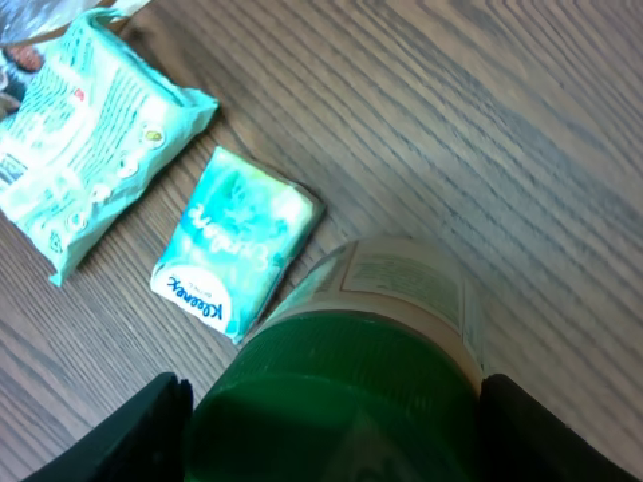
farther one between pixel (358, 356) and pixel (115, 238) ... Pixel (115, 238)
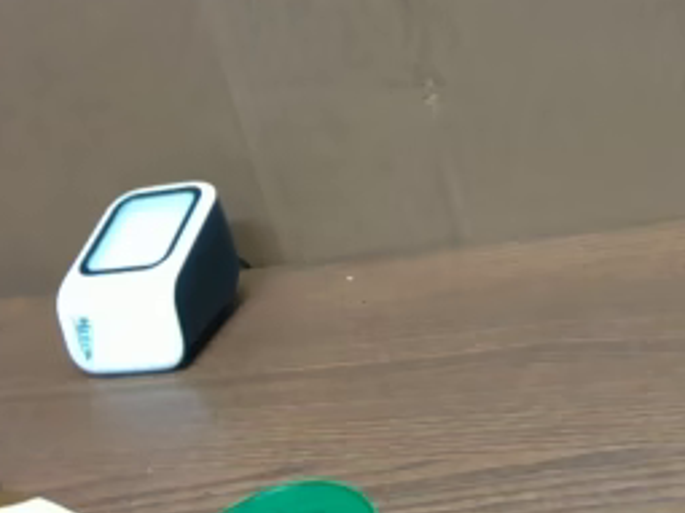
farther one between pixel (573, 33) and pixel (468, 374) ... Pixel (573, 33)
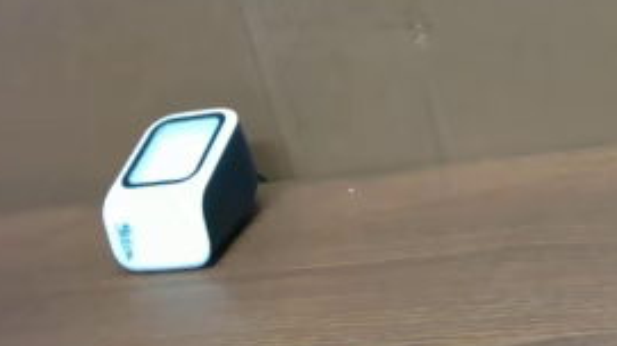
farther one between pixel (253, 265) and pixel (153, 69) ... Pixel (153, 69)
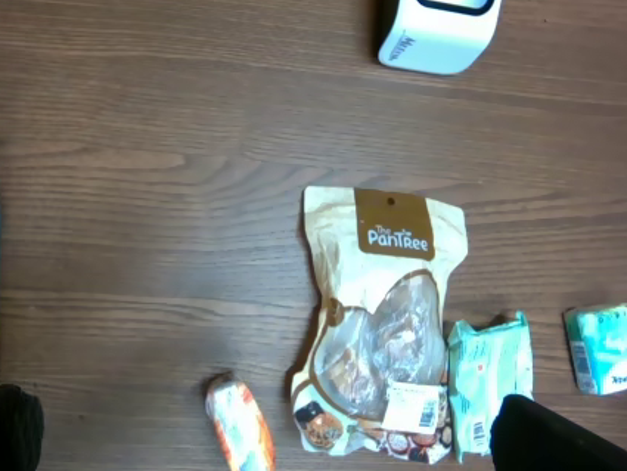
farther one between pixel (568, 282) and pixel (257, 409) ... Pixel (568, 282)
